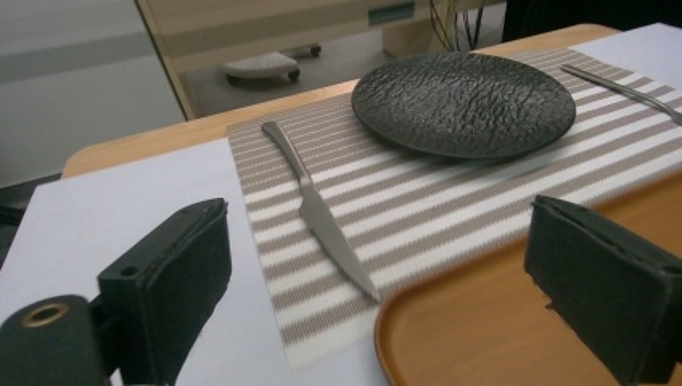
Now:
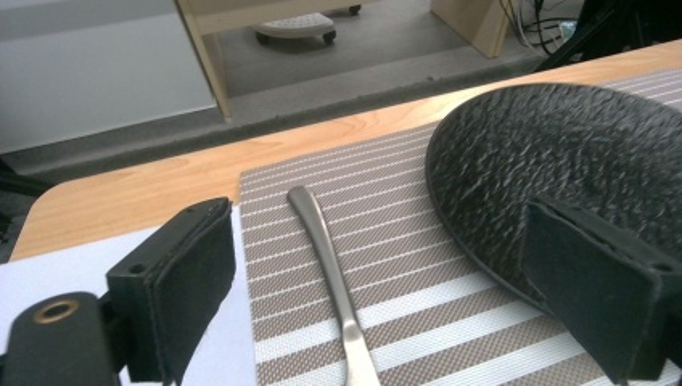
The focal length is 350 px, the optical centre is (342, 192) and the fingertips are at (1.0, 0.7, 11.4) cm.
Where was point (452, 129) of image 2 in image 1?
[371, 80]
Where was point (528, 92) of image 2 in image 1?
[423, 58]
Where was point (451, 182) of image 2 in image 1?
[370, 105]
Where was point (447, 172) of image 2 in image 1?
[367, 100]
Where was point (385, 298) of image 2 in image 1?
[328, 168]
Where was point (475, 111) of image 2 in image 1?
[387, 70]
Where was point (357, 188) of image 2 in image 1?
[309, 121]
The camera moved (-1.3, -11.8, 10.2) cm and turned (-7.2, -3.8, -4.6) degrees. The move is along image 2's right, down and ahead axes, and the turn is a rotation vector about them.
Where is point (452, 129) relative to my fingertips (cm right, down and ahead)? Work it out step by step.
Match in image 1: (371, 80)
Lens distortion: small
Corrected for the turn = (371, 80) rotated by (7.2, 3.8, 4.6) degrees = (408, 32)
Parallax in y = 32 - 129 = -97 px
Pixels from centre = 32 - 192 = -160 px
Depth = (focal length * move down - pixels from centre * move ahead) / parallax = (350 * (-11.8) - (-160) * 10.2) / (-97) = (-4130 - (-1632)) / (-97) = -2498 / (-97) = 25.8 cm
Right of the camera = (x - centre x) * depth / focal length = (452 - 342) * 25.8 / 350 = 8.1 cm
Down from the camera = (y - centre y) * depth / focal length = (129 - 192) * 25.8 / 350 = -4.6 cm
Offset = (right, down, depth) - fingertips = (8.1, -4.6, 25.8) - (1.0, 0.7, 11.4) = (7.1, -5.3, 14.4) cm
Would the fingertips close on that exact spot? no
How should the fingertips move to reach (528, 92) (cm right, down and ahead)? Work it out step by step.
Match in image 1: (423, 58)
Lens distortion: small
Corrected for the turn = (423, 58) rotated by (7.2, 3.8, 4.6) degrees = (467, 10)
Parallax in y = 10 - 92 = -82 px
Pixels from centre = 10 - 192 = -182 px
Depth = (focal length * move down - pixels from centre * move ahead) / parallax = (350 * (-11.8) - (-182) * 10.2) / (-82) = (-4130 - (-1856.4)) / (-82) = -2273.6 / (-82) = 27.7 cm
Right of the camera: about 14.9 cm
Down from the camera: about -8.0 cm
Offset = (right, down, depth) - fingertips = (14.9, -8.0, 27.7) - (1.0, 0.7, 11.4) = (13.9, -8.7, 16.3) cm
Would the fingertips close on that exact spot? no
